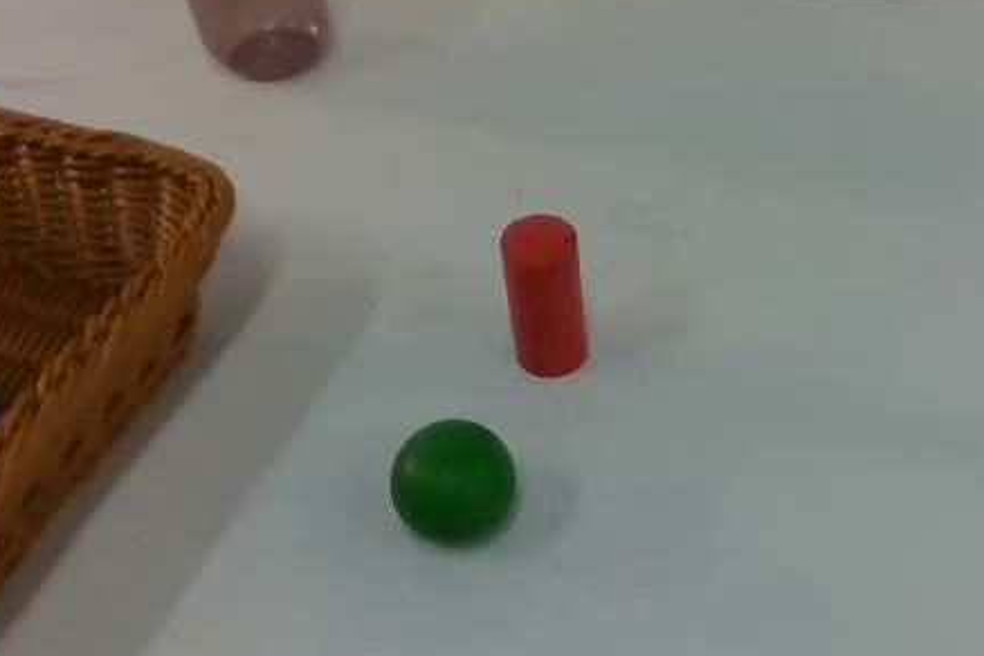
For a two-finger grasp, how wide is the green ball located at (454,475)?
4.3 centimeters.

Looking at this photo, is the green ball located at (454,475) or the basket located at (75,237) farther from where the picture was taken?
The basket.

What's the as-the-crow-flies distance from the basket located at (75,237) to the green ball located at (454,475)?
22.4 centimeters.

